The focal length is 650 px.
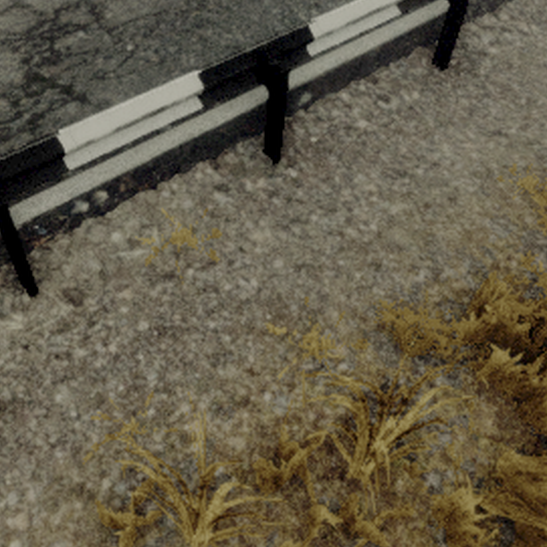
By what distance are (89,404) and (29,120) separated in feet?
7.59

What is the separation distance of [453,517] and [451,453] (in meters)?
0.38

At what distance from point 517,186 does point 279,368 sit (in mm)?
2440

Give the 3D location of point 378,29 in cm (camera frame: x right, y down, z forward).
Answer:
(97, -230, 584)

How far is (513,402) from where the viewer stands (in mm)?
4013

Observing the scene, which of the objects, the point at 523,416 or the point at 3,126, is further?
the point at 3,126

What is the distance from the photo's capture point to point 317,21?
4.63 m

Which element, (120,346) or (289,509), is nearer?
(289,509)

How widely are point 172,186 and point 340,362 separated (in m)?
1.78

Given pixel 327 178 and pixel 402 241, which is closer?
pixel 402 241

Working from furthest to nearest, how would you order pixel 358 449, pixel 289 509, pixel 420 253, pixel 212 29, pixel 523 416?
pixel 212 29 > pixel 420 253 > pixel 523 416 > pixel 289 509 > pixel 358 449

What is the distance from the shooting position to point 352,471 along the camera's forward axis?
359cm

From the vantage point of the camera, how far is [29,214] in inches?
170

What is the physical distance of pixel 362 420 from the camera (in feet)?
9.98

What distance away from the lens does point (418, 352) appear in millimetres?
4067

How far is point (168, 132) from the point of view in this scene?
4871 millimetres

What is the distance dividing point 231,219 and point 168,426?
1.55 m

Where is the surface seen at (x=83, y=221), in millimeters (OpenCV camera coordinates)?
(-1336, -386, 4453)

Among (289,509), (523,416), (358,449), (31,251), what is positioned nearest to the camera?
(358,449)

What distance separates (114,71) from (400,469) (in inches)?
145

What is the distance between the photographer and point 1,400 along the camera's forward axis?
376 cm

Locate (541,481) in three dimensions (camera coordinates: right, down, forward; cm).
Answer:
(135, 102, 350)

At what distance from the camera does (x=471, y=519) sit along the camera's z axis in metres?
3.41
